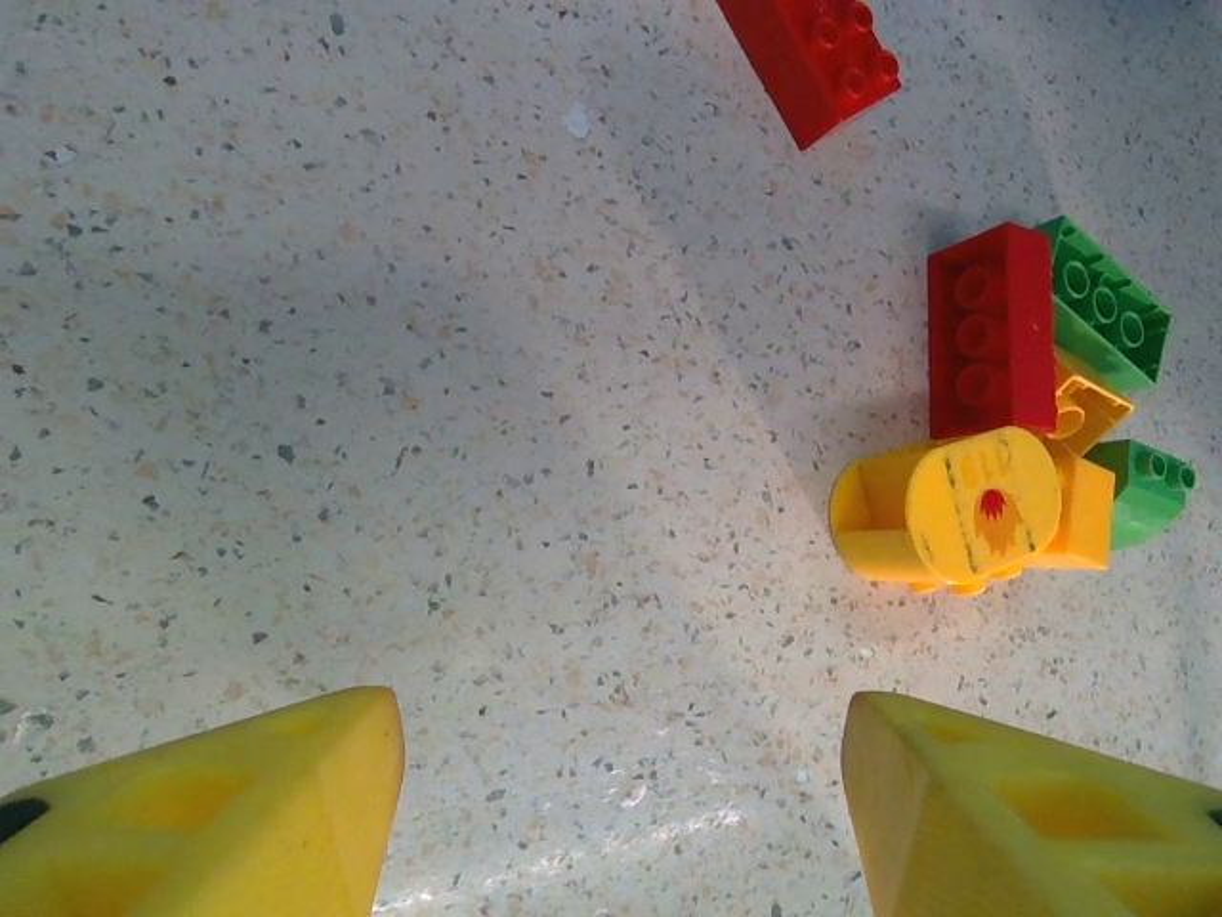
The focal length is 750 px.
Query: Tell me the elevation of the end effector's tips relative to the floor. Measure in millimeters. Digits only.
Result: 90
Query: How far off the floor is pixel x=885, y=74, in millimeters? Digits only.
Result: 22
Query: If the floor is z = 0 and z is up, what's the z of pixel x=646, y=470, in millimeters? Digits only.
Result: 0
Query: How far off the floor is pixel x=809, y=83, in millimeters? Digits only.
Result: 15
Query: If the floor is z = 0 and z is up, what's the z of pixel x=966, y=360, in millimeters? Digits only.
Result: 15
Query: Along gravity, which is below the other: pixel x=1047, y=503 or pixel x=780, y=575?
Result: pixel x=780, y=575
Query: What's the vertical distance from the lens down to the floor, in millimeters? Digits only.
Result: 178
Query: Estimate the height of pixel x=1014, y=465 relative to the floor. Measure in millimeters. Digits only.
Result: 32
